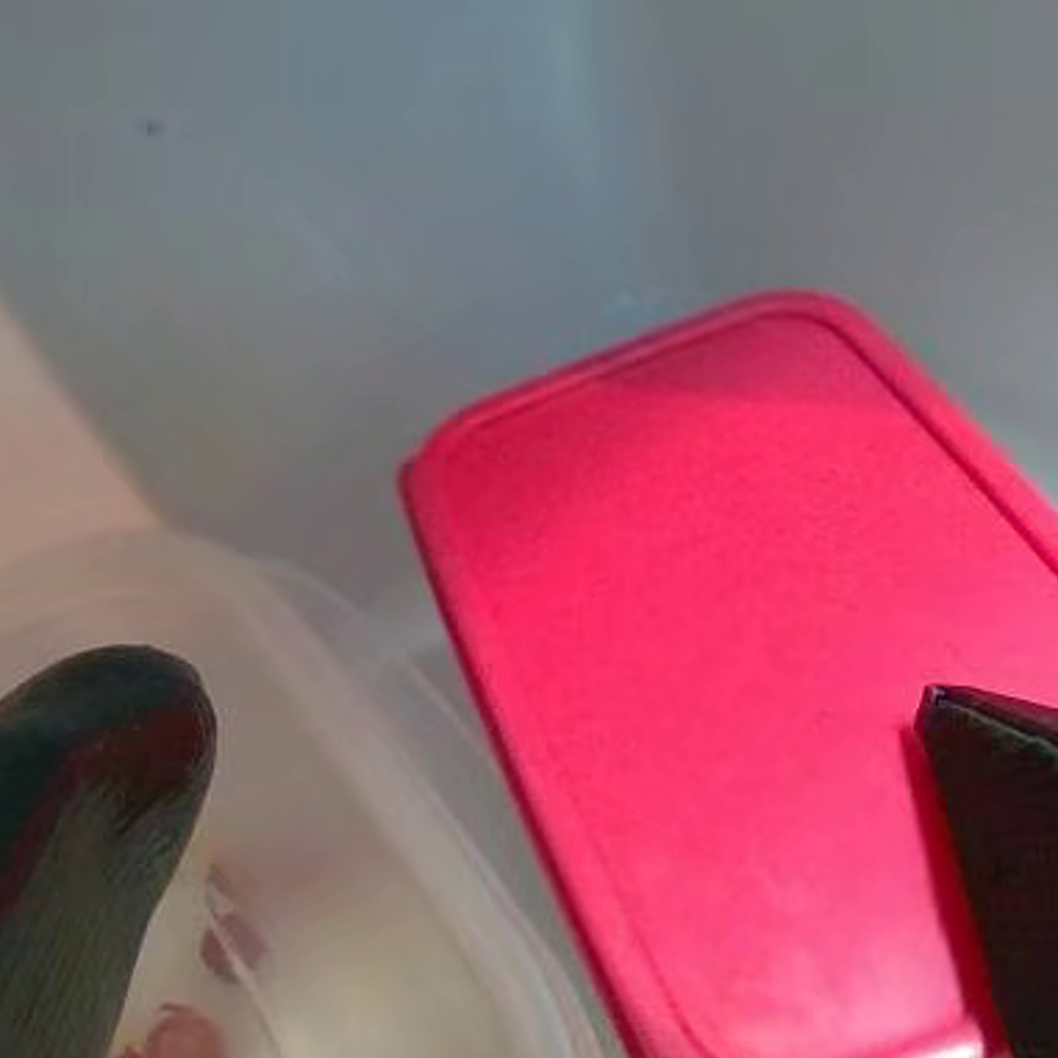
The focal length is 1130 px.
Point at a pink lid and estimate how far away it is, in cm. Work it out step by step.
Location: (715, 542)
Endpoints: (537, 384), (974, 941)
Size in the image = √((974 − 537)² + (941 − 384)²) = 708 px
True size ≈ 7.4 cm
Distance = focal length × true size ÷ size in the image = 1130 × 7.4 ÷ 708 = 11.8 cm
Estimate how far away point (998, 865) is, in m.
0.091
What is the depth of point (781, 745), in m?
0.104
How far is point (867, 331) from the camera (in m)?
0.128
